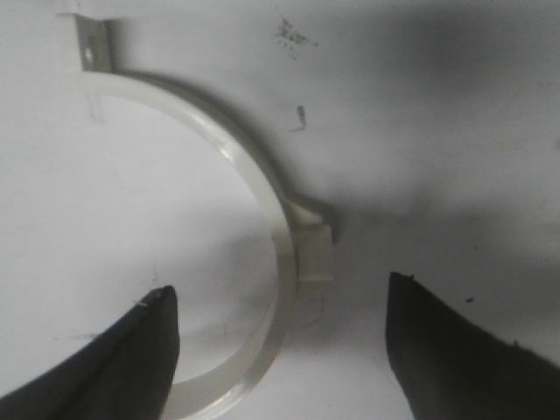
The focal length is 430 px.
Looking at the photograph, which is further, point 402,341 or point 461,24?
point 461,24

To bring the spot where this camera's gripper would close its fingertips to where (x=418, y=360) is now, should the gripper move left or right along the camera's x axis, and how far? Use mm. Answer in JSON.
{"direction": "right", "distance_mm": 28}

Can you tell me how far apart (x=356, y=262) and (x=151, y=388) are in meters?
0.082

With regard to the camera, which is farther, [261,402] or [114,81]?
[261,402]

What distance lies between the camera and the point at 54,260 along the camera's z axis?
0.512 ft

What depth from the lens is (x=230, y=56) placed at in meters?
0.138

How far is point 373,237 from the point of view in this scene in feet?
0.491

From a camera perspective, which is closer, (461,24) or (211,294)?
(461,24)

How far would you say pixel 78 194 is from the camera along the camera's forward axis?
0.150m

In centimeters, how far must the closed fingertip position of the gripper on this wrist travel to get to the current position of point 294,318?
4.3

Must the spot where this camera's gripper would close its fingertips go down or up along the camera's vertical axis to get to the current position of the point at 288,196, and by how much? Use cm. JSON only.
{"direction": "up", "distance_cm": 3.3}

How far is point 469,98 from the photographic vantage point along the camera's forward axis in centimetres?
13.8

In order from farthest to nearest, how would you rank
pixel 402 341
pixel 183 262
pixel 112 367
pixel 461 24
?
pixel 183 262, pixel 461 24, pixel 402 341, pixel 112 367

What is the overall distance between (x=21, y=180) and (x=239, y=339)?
95 mm

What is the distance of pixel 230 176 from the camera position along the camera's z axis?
0.147m

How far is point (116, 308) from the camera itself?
15.9 centimetres

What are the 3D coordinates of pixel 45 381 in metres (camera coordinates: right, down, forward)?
(-0.039, 0.031, 0.073)

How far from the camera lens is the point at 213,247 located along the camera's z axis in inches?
6.01

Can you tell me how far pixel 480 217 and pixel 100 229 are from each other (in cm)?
13.1

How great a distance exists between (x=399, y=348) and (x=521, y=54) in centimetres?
9.8

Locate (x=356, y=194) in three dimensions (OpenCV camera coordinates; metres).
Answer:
(0.027, -0.002, 0.146)

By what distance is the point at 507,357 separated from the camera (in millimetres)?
75

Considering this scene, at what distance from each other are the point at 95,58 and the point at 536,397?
0.133 meters

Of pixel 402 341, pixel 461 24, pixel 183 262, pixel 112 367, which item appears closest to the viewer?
pixel 112 367

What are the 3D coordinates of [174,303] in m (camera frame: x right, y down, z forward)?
(-0.026, 0.027, 0.111)

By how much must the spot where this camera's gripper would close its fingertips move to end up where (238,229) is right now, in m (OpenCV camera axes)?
(-0.017, -0.021, 0.034)

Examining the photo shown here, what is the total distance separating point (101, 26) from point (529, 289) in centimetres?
16.6
